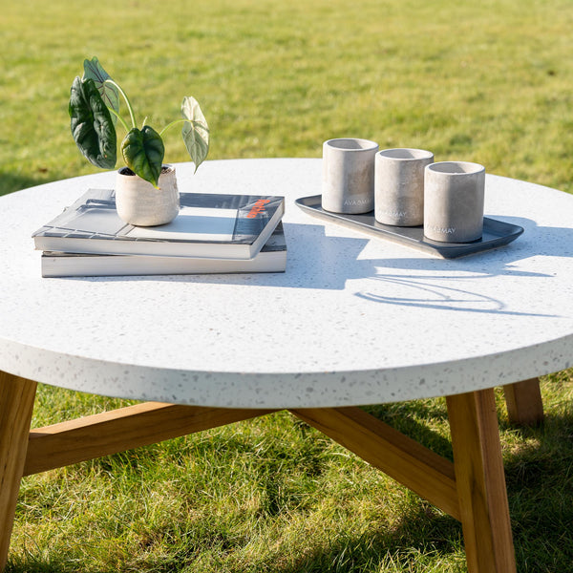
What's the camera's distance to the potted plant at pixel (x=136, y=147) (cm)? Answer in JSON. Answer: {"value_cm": 140}
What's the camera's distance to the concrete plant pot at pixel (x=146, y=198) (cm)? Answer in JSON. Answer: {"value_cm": 147}
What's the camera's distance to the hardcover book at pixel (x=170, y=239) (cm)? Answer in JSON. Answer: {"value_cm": 143}
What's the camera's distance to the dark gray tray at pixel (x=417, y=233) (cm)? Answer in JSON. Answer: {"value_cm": 154}
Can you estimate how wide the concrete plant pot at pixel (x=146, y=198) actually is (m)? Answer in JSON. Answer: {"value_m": 0.07}
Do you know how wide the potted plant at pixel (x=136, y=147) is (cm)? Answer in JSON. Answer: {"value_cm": 13}
